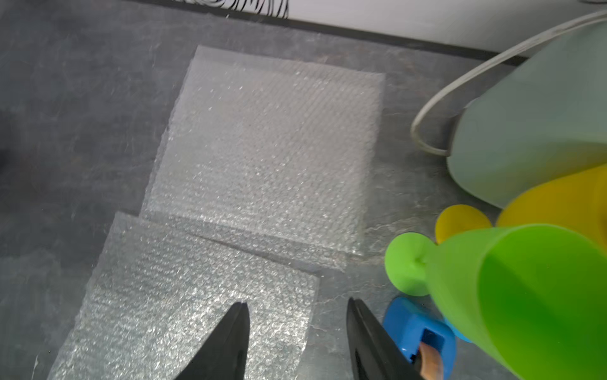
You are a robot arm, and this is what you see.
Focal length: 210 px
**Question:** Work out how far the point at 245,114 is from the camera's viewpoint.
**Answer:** about 32.4 cm

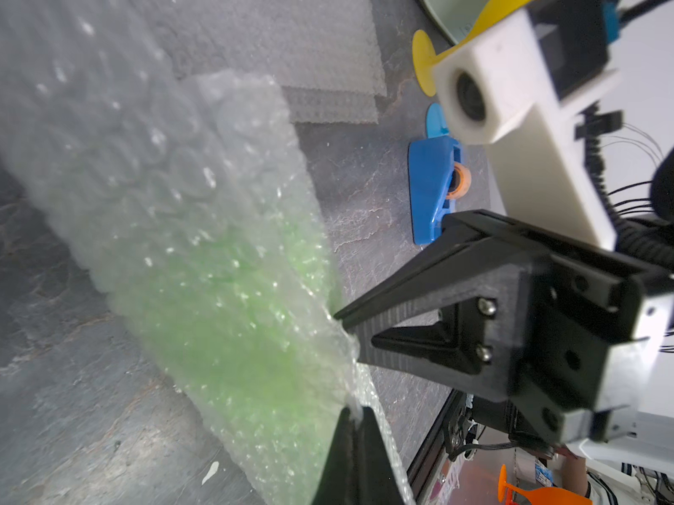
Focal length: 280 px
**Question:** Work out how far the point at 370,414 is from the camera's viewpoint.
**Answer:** about 8.5 cm

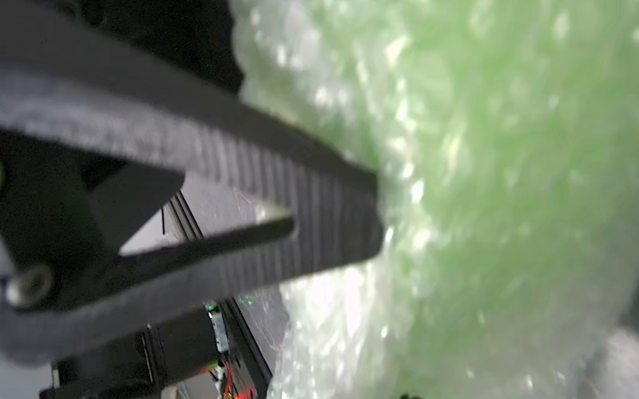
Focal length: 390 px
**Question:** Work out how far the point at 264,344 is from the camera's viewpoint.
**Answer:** about 34.2 cm

